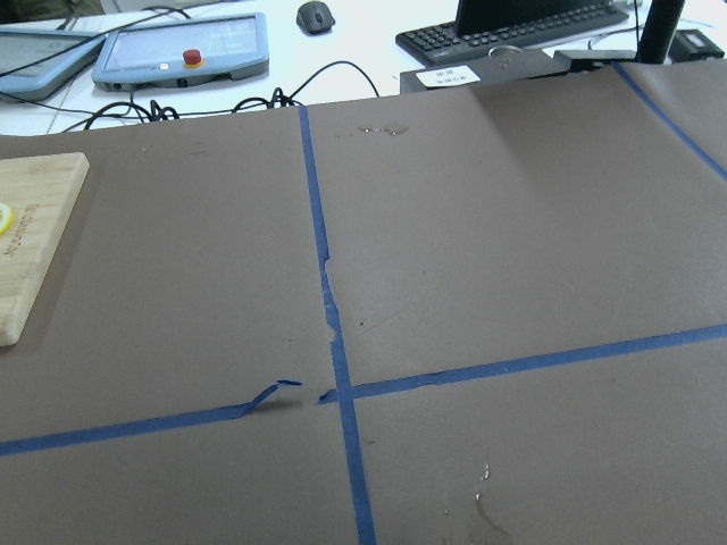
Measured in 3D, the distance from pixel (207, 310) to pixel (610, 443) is 11.8 in.
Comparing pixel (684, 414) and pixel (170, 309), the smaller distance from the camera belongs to pixel (684, 414).
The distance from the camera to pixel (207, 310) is 16.3 in.
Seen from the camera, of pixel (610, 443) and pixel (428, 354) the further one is pixel (428, 354).
